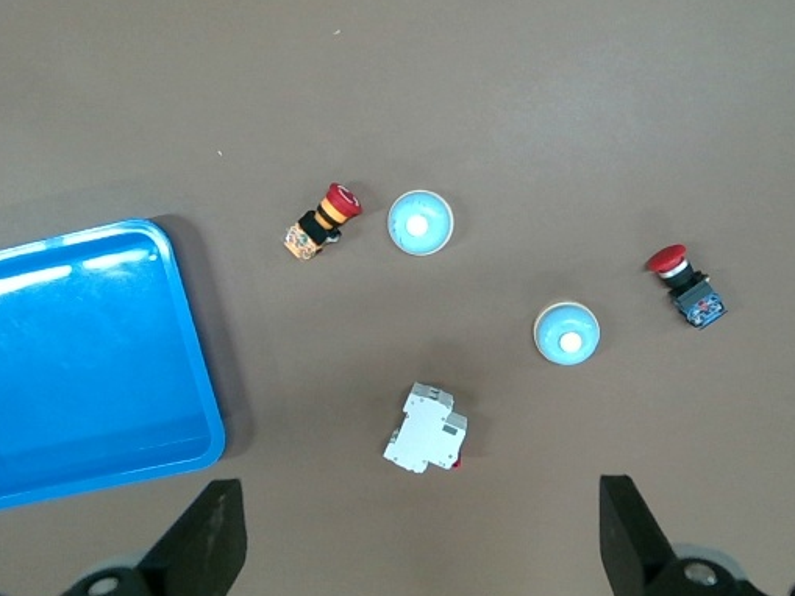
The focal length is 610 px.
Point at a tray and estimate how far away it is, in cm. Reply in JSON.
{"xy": [85, 384], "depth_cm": 64.2}
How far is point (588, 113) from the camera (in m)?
0.58
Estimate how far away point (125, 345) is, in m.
0.63
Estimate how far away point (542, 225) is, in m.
0.59
